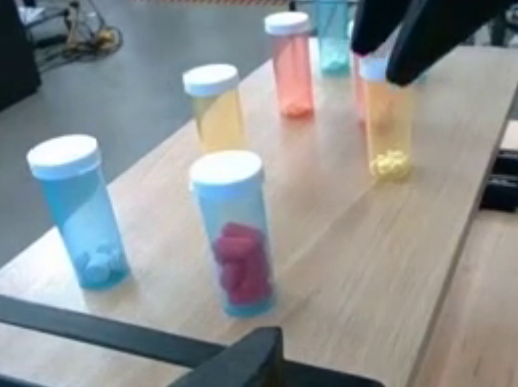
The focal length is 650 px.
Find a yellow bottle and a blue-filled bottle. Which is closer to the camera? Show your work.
Yellow bottle: at (213, 81), depth ≈ 30.7 cm
Blue-filled bottle: at (65, 155), depth ≈ 24.6 cm
Compare the depths: 24.6 < 30.7
Answer: blue-filled bottle
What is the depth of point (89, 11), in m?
3.828
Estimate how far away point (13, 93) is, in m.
2.972
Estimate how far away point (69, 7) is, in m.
3.624
